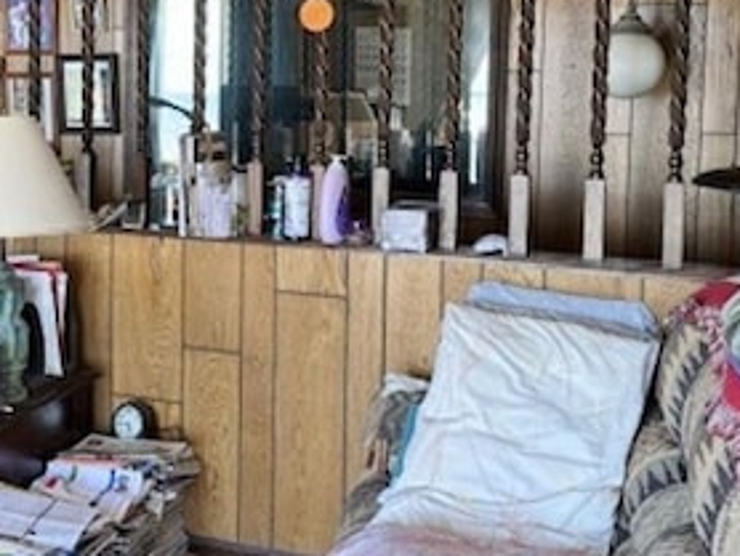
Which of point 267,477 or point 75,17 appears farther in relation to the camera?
point 75,17

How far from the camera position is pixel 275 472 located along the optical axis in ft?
10.6

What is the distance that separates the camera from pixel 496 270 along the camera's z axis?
9.73 ft

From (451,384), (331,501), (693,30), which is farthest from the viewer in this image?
(693,30)

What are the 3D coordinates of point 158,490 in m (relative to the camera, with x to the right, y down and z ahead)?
(-0.54, 0.53, 3.04)

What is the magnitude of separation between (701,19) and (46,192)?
2189 millimetres

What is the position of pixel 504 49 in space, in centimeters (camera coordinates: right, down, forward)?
(44, -75, 395)

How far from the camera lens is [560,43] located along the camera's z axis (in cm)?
394

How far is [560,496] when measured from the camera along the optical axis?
8.04ft

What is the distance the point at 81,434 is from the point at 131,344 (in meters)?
0.28

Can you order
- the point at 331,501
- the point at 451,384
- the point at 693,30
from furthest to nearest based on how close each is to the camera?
the point at 693,30
the point at 331,501
the point at 451,384

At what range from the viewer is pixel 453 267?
3.01 m

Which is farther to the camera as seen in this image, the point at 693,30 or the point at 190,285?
the point at 693,30

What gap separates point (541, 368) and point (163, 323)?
114cm

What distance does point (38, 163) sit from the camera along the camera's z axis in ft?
8.98

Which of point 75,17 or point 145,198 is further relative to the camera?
point 75,17

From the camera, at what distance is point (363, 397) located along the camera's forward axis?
10.2ft

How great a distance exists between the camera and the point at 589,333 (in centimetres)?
262

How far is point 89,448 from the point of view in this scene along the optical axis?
3144 mm

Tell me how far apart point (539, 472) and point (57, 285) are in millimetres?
1384

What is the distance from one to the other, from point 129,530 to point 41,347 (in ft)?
1.88

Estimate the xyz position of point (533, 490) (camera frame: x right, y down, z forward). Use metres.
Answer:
(0.31, 0.41, 2.46)

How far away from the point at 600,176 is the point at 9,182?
144 cm
